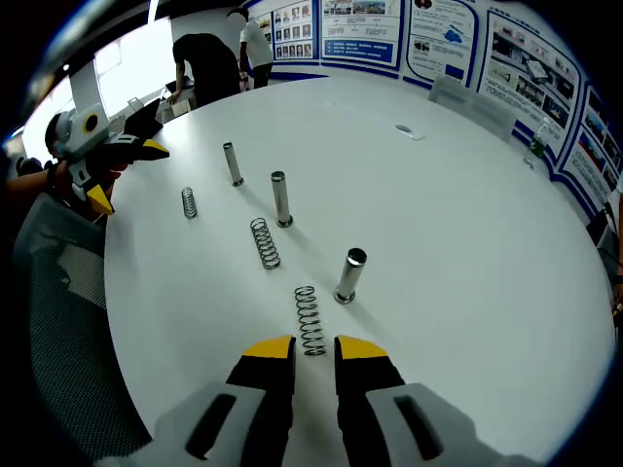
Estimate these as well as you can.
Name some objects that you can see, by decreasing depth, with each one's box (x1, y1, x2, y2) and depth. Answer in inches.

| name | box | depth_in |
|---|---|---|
| white plastic chair | [428, 77, 471, 118] | 23.7 |
| metal spring | [181, 187, 197, 219] | 9.1 |
| silver metal pin | [223, 142, 244, 187] | 8.0 |
| metal spring | [250, 218, 280, 269] | 7.1 |
| silver metal pin | [271, 171, 293, 228] | 6.3 |
| metal spring | [294, 286, 326, 356] | 5.4 |
| silver metal pin | [334, 248, 367, 305] | 4.3 |

